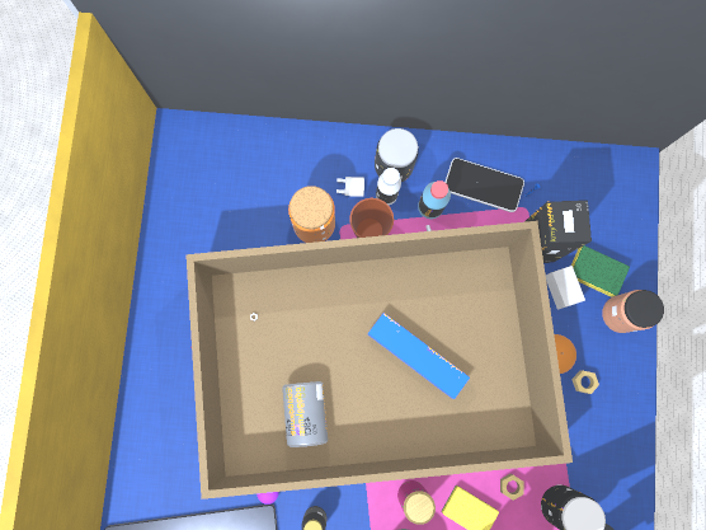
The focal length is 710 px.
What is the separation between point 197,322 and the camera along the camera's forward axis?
1183mm

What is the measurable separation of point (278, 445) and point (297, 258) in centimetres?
34.9

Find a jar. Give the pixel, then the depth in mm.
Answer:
[396,153], 1293 mm

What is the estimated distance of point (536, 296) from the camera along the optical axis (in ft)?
4.02

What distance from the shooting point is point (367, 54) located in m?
1.11

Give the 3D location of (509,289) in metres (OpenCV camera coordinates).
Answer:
(0.300, 0.046, 1.369)

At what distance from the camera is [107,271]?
1211 millimetres

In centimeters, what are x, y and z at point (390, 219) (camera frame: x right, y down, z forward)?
(6.8, -8.3, 129.9)

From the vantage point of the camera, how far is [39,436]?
99.3cm

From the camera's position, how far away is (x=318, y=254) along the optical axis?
1259mm

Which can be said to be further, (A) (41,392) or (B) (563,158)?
(B) (563,158)

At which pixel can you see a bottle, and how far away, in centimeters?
(434, 200), 128.5 centimeters

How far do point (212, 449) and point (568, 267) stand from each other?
71.8 centimetres

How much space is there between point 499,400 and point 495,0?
72.5cm

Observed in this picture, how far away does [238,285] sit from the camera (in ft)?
4.47

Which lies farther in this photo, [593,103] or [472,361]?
[472,361]

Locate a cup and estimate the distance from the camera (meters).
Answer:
(371, 217), 1.381 meters

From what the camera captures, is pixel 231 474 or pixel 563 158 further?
pixel 563 158

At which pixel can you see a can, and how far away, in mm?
(415,502), 1177 mm

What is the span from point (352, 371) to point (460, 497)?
0.30 metres

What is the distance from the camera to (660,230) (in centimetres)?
211.5
